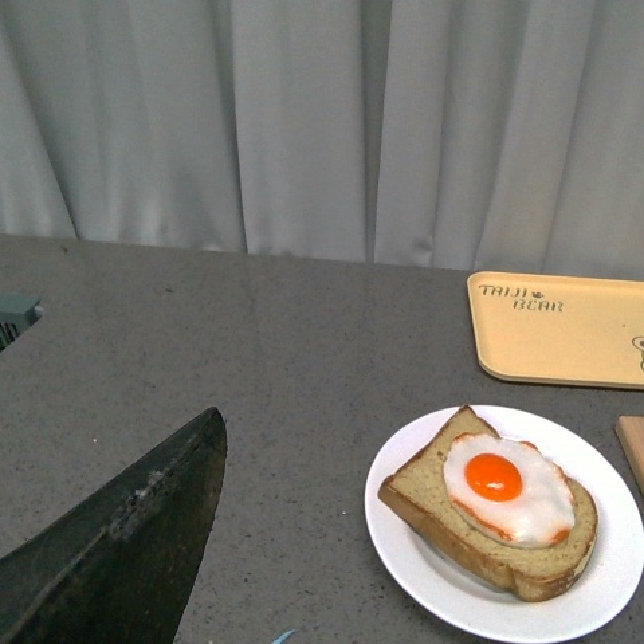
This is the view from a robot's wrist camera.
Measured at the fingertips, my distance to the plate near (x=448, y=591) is 275 millimetres.
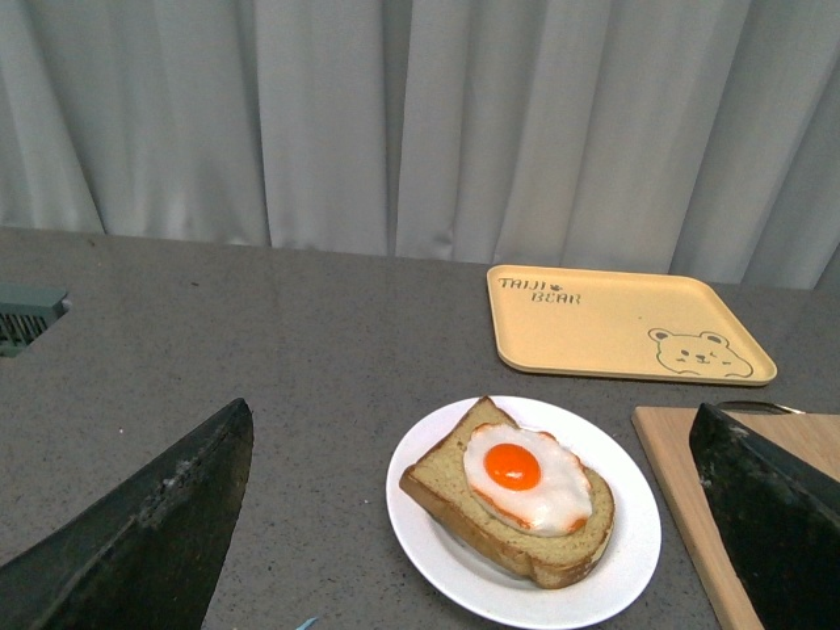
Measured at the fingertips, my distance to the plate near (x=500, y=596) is 273 millimetres.
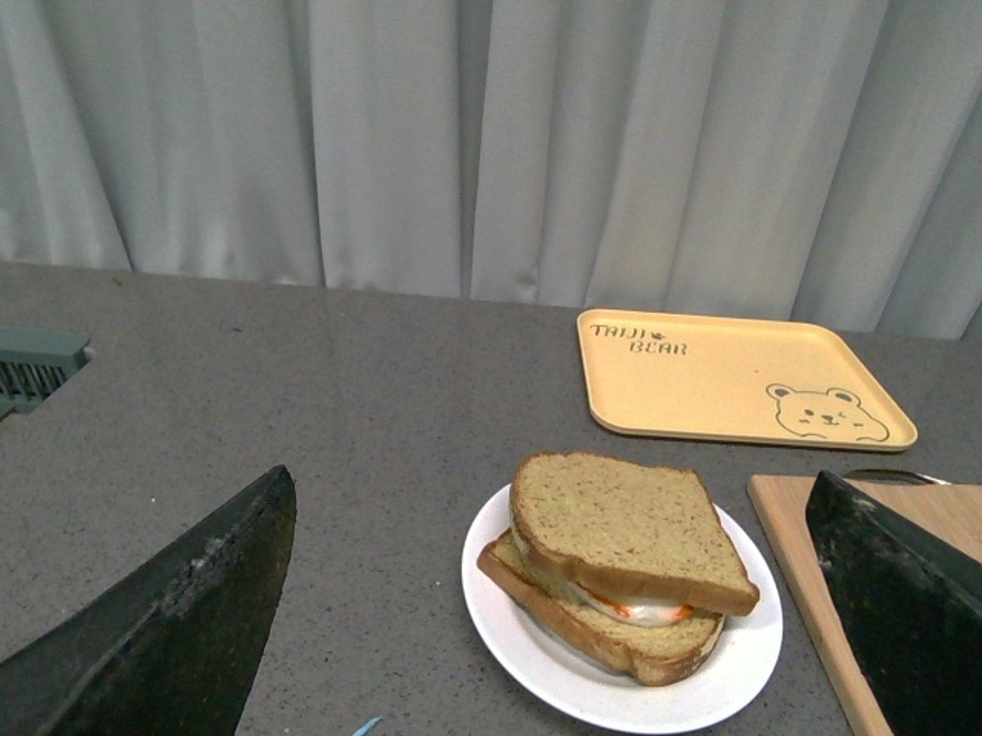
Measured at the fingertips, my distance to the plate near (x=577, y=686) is 273 millimetres.
